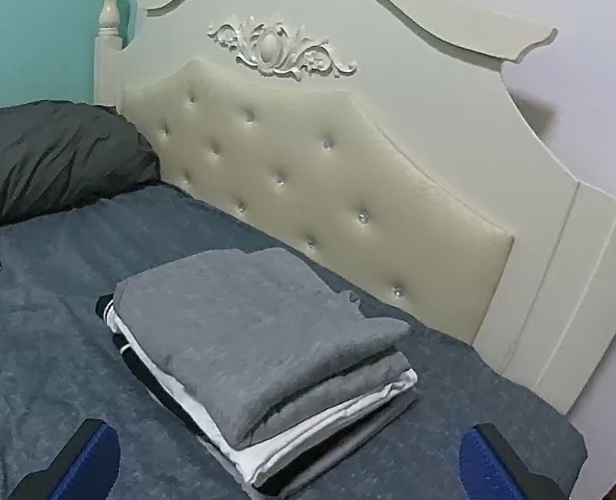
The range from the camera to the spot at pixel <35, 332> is 658 millimeters.
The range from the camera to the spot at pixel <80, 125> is 1012 millimeters.
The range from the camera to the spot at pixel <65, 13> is 1122 millimeters.
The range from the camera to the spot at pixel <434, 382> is 648 millimeters.
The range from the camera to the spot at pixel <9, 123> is 954 millimeters.
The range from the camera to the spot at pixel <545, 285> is 635 millimeters.
